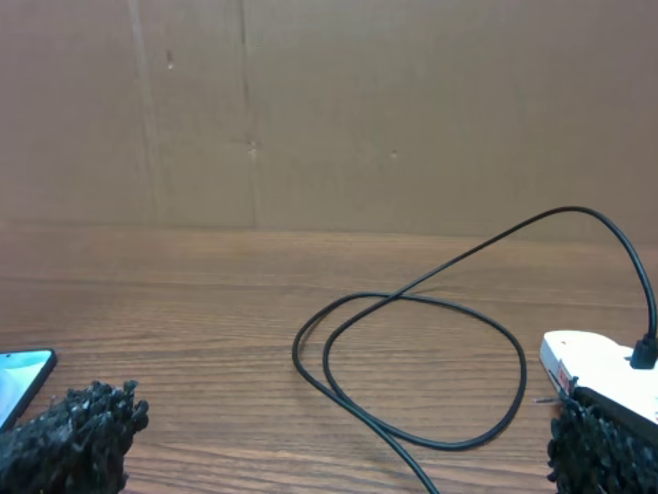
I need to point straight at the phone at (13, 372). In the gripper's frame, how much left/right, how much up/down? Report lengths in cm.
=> 27.1 centimeters to the left, 16.9 centimeters down
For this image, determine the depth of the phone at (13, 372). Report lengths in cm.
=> 35.4 centimeters
